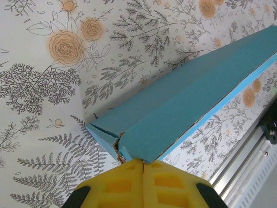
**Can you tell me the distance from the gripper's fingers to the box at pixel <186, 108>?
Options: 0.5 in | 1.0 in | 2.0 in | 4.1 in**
2.0 in

